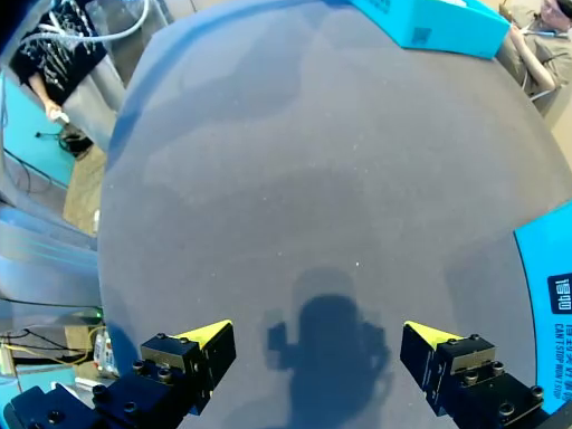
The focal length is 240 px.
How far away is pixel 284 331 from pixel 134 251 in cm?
24.6

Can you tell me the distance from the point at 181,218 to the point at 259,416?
271 millimetres

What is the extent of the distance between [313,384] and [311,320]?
0.08 meters

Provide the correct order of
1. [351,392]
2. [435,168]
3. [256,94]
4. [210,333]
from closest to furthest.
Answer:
1. [210,333]
2. [351,392]
3. [435,168]
4. [256,94]

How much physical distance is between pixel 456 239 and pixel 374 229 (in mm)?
109

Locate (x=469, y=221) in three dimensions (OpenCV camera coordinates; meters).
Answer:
(0.233, 0.003, 0.234)

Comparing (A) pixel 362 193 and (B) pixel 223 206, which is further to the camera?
(B) pixel 223 206

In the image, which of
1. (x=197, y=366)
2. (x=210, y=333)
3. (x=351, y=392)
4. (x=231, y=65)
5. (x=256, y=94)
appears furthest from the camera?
(x=231, y=65)

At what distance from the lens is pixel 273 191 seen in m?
0.29

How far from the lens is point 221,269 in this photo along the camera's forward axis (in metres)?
0.27

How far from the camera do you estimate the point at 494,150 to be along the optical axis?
259 mm

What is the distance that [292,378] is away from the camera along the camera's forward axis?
214 mm

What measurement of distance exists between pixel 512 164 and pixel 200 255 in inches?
19.45

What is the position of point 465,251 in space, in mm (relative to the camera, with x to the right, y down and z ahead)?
(218, 41, 224)

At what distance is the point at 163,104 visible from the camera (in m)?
0.39

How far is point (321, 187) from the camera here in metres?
0.28

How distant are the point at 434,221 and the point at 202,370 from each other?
0.28 metres

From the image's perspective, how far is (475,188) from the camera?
246 millimetres

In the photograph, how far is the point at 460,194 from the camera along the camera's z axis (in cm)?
24.7

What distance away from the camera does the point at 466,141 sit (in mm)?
271

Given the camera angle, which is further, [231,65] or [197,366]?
[231,65]

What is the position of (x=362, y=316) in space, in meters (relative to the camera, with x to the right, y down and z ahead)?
(0.080, 0.109, 0.225)

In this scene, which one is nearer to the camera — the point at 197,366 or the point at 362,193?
the point at 197,366
